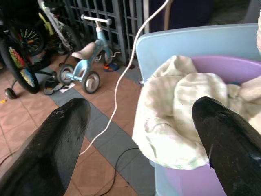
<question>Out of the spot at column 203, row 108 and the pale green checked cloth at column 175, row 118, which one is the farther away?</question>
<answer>The pale green checked cloth at column 175, row 118</answer>
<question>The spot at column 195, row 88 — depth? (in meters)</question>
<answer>Roughly 0.327 meters</answer>
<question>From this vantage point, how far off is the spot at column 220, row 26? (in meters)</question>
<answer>Roughly 0.431 meters</answer>
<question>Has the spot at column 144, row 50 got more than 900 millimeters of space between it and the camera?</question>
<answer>No</answer>
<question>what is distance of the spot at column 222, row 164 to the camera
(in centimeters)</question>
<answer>Roughly 7.1 centimeters</answer>
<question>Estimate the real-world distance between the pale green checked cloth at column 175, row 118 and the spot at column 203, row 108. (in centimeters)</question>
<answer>Roughly 21.0 centimeters</answer>
